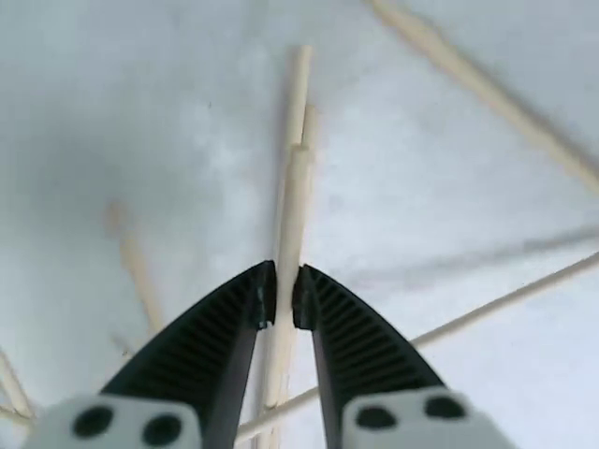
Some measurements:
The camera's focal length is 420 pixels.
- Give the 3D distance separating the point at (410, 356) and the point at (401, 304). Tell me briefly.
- 10.0 cm or so.
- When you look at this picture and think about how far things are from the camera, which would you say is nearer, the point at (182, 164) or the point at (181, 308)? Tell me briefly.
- The point at (182, 164).
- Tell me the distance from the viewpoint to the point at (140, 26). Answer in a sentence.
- The depth is 14.5 cm.
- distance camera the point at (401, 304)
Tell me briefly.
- Looks like 19.0 cm.
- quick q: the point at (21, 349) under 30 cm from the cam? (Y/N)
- Y
